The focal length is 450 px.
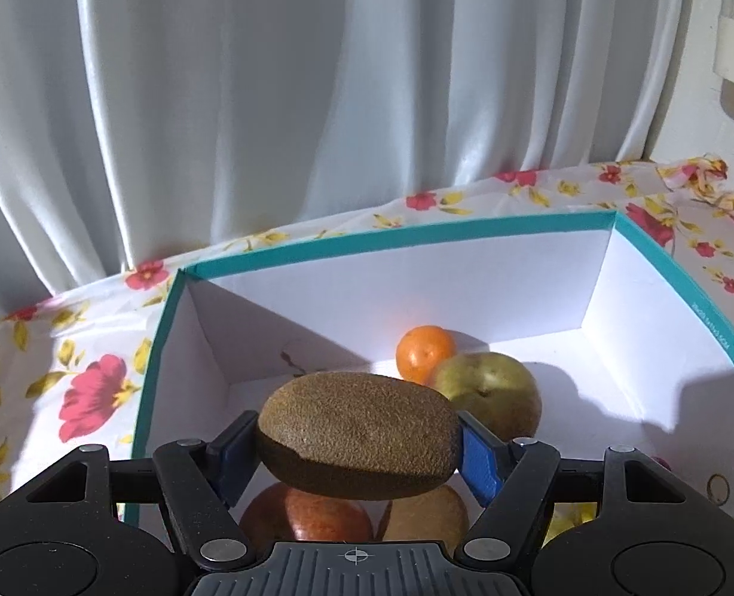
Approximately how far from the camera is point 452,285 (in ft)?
0.940

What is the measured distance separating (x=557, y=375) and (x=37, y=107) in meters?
0.469

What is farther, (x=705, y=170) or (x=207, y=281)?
(x=705, y=170)

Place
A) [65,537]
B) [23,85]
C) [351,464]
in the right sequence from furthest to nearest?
[23,85] > [351,464] > [65,537]

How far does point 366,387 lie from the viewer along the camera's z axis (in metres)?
0.127

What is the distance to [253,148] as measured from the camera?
0.395 metres

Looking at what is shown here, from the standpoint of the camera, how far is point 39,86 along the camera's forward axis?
0.875 ft

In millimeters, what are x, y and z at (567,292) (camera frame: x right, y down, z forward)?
(148, -5, 306)

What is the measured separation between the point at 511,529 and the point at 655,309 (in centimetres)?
24.1

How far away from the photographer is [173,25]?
11.12 inches

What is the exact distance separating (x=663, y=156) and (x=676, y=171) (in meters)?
0.130

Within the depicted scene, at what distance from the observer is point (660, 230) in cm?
43.5

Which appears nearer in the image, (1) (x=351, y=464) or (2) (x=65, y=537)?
(2) (x=65, y=537)

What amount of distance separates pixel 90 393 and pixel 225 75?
290 millimetres

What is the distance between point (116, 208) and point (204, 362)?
198 millimetres

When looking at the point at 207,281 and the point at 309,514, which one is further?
the point at 207,281

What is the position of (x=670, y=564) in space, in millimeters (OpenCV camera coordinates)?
(49, 42, 50)

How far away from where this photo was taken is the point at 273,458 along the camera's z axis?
11.6 centimetres

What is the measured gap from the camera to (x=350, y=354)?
31.5 cm

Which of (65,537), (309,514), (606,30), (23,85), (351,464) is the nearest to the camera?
(65,537)

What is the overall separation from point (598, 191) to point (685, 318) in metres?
0.340

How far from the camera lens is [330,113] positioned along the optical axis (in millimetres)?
411

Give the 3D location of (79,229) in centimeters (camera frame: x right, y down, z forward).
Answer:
(-27.1, -6.7, 35.7)
